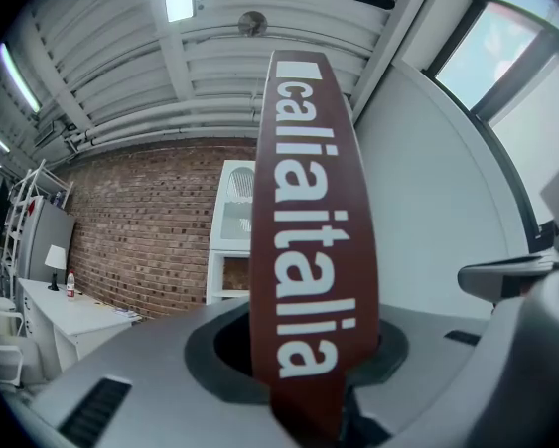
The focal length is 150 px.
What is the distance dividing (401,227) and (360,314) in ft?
4.166

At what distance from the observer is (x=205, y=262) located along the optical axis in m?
1.154

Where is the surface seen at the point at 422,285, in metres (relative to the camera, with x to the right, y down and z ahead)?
(0.942, 0.429, 0.713)

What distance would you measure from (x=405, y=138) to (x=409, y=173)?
11.50 inches

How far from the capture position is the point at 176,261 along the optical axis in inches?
44.49

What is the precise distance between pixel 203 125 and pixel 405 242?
7.538 feet

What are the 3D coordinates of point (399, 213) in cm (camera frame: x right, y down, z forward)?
(93.8, -7.9, 96.4)

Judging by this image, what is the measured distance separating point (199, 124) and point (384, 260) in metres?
2.382

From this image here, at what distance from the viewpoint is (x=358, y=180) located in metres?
0.063

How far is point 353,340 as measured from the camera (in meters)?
0.048

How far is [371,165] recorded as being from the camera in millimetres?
1284

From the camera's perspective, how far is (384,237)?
1.125m

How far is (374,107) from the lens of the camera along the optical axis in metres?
1.107

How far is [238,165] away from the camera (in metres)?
1.063

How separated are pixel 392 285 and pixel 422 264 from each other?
1.115ft

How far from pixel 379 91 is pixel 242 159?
159.9 centimetres

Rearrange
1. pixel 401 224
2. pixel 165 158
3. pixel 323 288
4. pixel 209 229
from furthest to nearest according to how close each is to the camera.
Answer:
pixel 165 158 > pixel 209 229 > pixel 401 224 > pixel 323 288

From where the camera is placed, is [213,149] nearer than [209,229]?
No

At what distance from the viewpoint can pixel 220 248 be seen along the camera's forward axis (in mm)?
860

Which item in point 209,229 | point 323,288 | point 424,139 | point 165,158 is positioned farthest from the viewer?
point 165,158

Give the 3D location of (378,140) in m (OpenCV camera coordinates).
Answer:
(0.942, -0.801, 1.136)

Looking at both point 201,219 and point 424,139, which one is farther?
point 201,219

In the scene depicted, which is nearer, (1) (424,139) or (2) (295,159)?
(2) (295,159)
